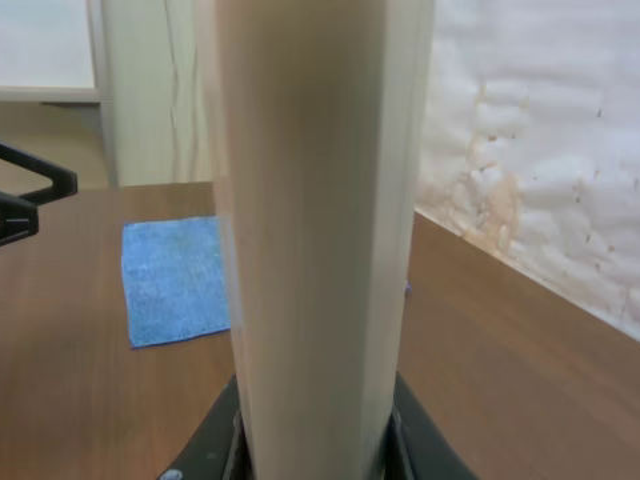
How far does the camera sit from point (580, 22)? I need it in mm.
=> Approx. 501 millimetres
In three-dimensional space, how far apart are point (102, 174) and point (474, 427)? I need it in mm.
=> Approx. 1381 millimetres
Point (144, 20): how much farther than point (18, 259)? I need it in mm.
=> Approx. 754 millimetres
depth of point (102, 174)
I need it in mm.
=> Approx. 1391 millimetres
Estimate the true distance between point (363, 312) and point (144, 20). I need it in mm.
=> Approx. 1486 millimetres
